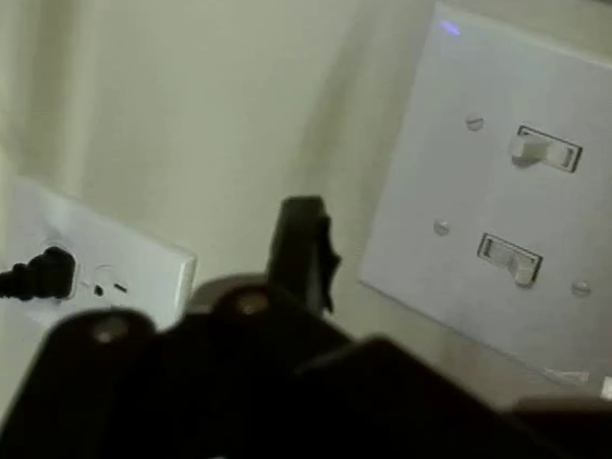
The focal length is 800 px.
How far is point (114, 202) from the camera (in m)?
0.407
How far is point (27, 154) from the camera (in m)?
0.432
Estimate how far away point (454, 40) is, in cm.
31.3
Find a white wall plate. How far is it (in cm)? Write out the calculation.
Pixel: (552, 202)
Endpoints: (495, 349), (594, 56)
Span in pixels = sqrt((594 - 495)**2 + (349 - 56)**2) = 309 px
Real span ~ 12.3 cm
Distance = focal length * real span / span in pixels = 800 * 12.3 / 309 = 31.8 cm
